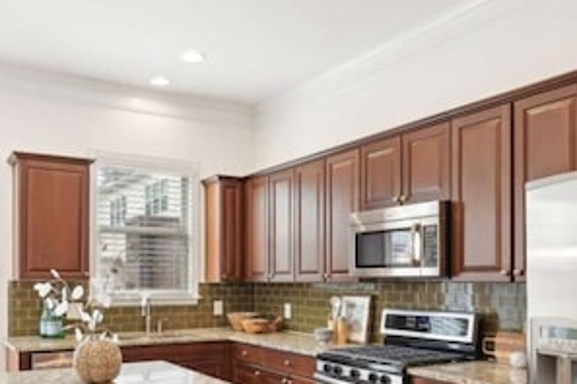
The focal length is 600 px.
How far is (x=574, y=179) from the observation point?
2.34 metres

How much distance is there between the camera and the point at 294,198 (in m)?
4.80

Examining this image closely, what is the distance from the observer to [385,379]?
3180 millimetres

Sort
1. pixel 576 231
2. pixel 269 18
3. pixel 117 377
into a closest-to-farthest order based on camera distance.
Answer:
pixel 576 231 < pixel 117 377 < pixel 269 18

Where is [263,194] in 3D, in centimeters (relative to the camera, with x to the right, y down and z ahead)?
(-23, 4, 522)

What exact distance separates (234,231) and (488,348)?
2.59 m

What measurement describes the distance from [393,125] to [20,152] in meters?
2.80

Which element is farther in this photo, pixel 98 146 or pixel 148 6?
pixel 98 146

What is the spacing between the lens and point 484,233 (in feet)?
10.7

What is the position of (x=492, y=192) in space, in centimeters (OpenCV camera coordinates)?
(104, 2, 323)

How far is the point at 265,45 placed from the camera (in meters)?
4.48

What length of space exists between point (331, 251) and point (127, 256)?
6.29 ft

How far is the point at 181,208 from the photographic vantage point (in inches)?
219

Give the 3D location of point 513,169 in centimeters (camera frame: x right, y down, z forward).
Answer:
(111, -9, 314)

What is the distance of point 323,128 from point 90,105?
197 cm

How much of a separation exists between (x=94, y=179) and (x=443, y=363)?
327 centimetres

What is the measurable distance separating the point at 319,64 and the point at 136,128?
168 centimetres

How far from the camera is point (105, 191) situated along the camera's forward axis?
5.16m

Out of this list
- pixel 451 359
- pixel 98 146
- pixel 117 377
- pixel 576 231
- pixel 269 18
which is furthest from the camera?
pixel 98 146

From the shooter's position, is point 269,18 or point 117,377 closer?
point 117,377

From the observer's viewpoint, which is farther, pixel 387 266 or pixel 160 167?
pixel 160 167

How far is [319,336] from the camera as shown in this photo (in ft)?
14.5

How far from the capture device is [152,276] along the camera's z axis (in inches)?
208
